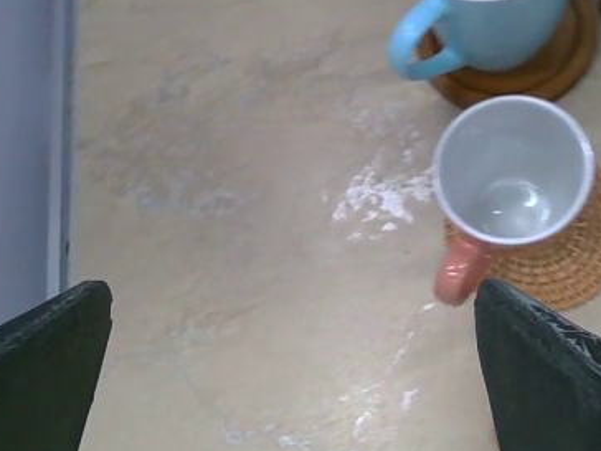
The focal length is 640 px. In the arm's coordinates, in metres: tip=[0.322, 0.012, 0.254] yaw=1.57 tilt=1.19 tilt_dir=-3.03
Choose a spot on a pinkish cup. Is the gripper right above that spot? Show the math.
Pinkish cup: pixel (514, 156)
Spot straight below the gripper: (425, 365)
Gap right in the picture ≈ 0.059 m
Gap up in the picture ≈ 0.101 m
Picture right, in the arm's axes = (cos(yaw), sin(yaw)) = (cos(1.57), sin(1.57)) = (0.001, 1.000)
Picture up, in the arm's axes = (-sin(yaw), cos(yaw)) = (-1.000, 0.001)
Move = gap right * picture right + gap up * picture up = 0.059 * (0.001, 1.000) + 0.101 * (-1.000, 0.001) = (-0.101, 0.059) m
Target = tip + move = (0.322, 0.012) + (-0.101, 0.059) = (0.221, 0.071) m
Distance to move = sqrt((-0.101)^2 + 0.059^2) = 0.117 m
Lined up (within 0.02 m)? 0.117 >= 0.02, so no
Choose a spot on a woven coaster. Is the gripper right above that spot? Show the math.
Woven coaster: pixel (567, 270)
Spot straight below the gripper: (425, 365)
Gap right in the picture ≈ 0.081 m
Gap up in the picture ≈ 0.047 m
Picture right, in the arm's axes = (cos(yaw), sin(yaw)) = (cos(1.57), sin(1.57)) = (0.001, 1.000)
Picture up, in the arm's axes = (-sin(yaw), cos(yaw)) = (-1.000, 0.001)
Move = gap right * picture right + gap up * picture up = 0.081 * (0.001, 1.000) + 0.047 * (-1.000, 0.001) = (-0.047, 0.081) m
Target = tip + move = (0.322, 0.012) + (-0.047, 0.081) = (0.275, 0.093) m
Distance to move = sqrt((-0.047)^2 + 0.081^2) = 0.094 m
Lined up (within 0.02 m)? 0.094 >= 0.02, so no
